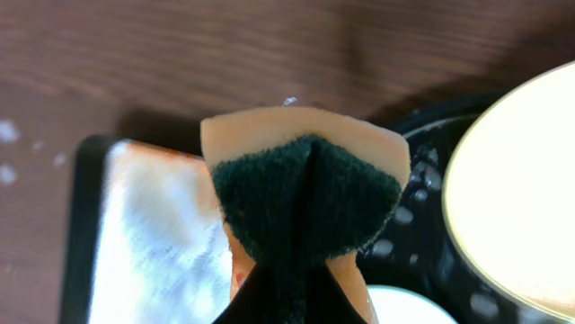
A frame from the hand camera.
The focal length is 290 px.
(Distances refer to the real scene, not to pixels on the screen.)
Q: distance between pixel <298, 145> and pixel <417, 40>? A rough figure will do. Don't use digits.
Twenty centimetres
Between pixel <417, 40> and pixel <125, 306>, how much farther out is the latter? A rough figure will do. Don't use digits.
Six centimetres
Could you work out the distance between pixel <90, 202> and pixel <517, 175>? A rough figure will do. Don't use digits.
Thirty-seven centimetres
